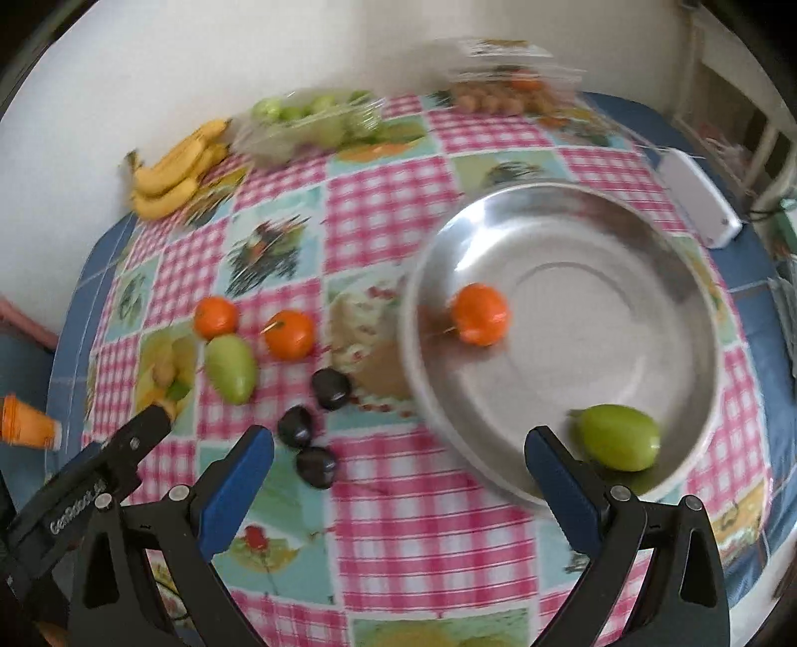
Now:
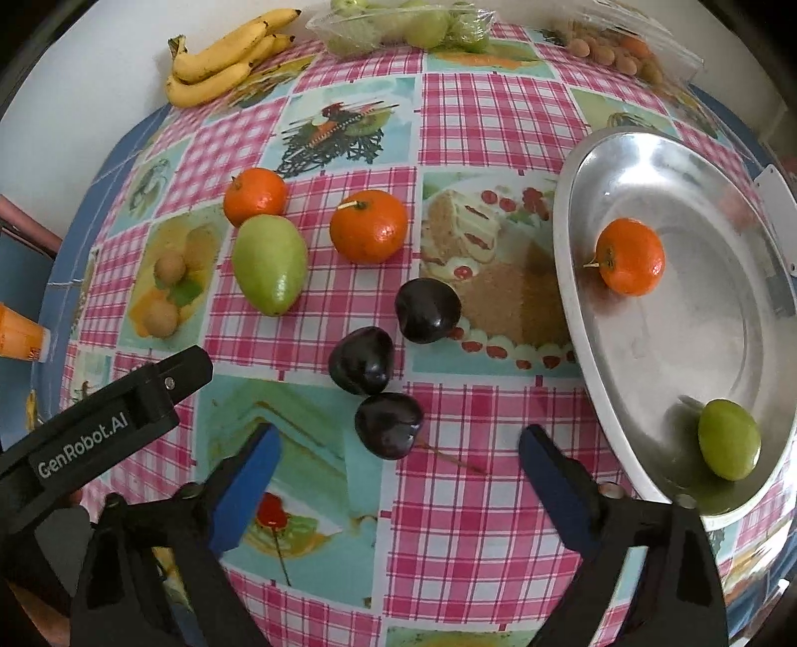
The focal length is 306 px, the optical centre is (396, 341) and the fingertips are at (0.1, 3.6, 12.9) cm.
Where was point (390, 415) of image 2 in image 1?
[316, 461]
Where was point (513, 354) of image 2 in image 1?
[399, 407]
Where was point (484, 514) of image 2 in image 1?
[397, 524]
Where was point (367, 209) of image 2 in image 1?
[283, 326]
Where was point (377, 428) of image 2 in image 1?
[308, 470]
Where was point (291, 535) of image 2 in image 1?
[272, 553]
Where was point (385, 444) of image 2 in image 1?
[315, 480]
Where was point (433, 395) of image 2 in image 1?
[346, 444]
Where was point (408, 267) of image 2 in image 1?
[320, 359]
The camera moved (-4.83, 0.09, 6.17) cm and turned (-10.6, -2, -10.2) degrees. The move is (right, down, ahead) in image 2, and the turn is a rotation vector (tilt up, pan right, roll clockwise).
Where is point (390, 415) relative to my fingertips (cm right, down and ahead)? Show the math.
Same point in image 1: (316, 461)
Lens distortion: too large to triangulate
Depth ≈ 11.2 cm
Right of the camera = (x - centre x) · depth / focal length = (390 - 396) · 11.2 / 306 = -0.2 cm
Down from the camera = (y - centre y) · depth / focal length = (415 - 341) · 11.2 / 306 = 2.7 cm
From the fingertips = (right, down, depth) - fingertips = (-0.2, 2.7, 11.2) - (0.1, 3.6, 12.9) = (-0.3, -0.9, -1.7) cm
Is that point where the fingertips would close? maybe
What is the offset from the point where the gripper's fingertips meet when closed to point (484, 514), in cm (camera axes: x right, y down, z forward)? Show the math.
Same point in image 1: (397, 524)
Lens distortion: too large to triangulate
Depth ≈ 11.3 cm
Right of the camera ≈ 3.8 cm
Down from the camera ≈ 7.5 cm
From the fingertips = (right, down, depth) - fingertips = (3.8, 7.5, 11.3) - (0.1, 3.6, 12.9) = (3.7, 3.9, -1.6) cm
Is that point where the fingertips would close? no
